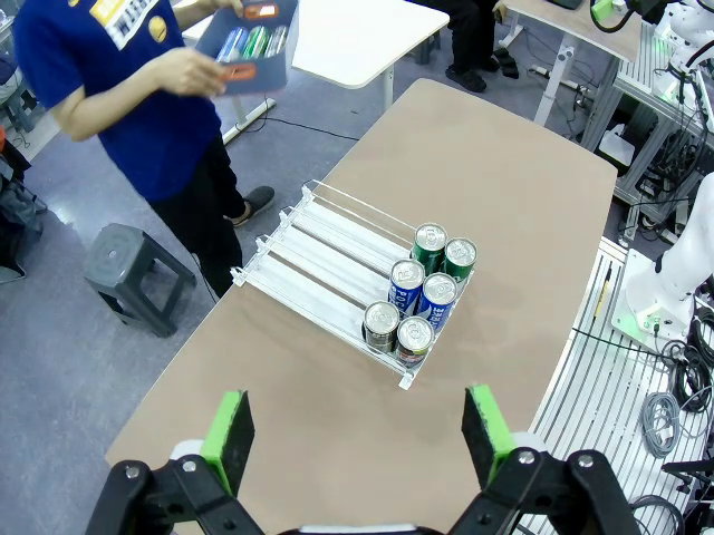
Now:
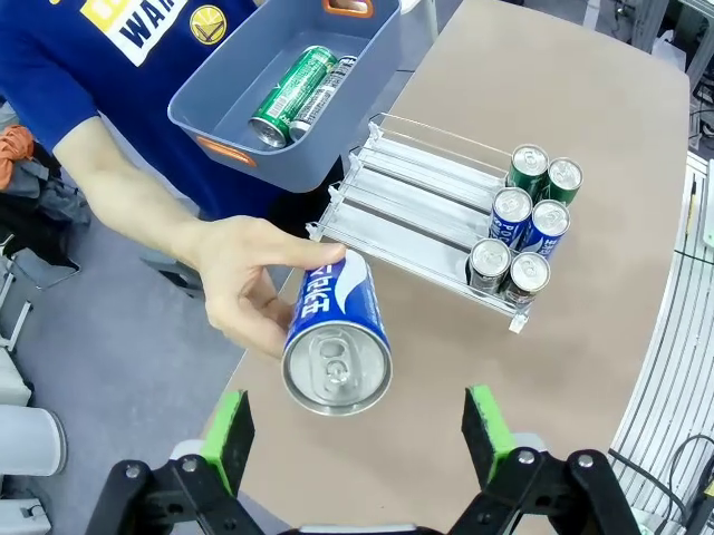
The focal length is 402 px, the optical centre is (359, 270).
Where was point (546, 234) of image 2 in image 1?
[433, 303]
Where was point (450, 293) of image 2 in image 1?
[348, 347]
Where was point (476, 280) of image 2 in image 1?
[370, 337]
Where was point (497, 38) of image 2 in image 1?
[436, 121]
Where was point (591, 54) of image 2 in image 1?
[523, 143]
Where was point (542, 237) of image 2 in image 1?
[430, 305]
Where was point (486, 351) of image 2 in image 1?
[375, 403]
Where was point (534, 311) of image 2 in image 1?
[423, 371]
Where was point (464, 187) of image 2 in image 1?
[376, 255]
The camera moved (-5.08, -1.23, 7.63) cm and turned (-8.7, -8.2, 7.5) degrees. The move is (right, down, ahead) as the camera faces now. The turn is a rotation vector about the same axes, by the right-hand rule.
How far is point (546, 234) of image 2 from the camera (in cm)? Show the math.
In image 1: (433, 303)
Lens distortion: too large to triangulate
Depth by eye ~ 46.7 cm
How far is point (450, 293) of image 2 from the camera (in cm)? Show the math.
In image 1: (348, 347)
Lens distortion: small
Without the rotation = (348, 347) rotated by (8.7, 8.2, -7.5) degrees = (411, 282)
Shift in x = 411 - 450 = -39 px
Pixels from centre = 411 - 359 = 52 px
Depth = (focal length * move right - pixels from centre * move ahead) / shift = (402 * (-5.08) - 52 * 7.63) / (-39) = (-2042.16 - 396.76) / (-39) = -2438.92 / (-39) = 62.5 cm
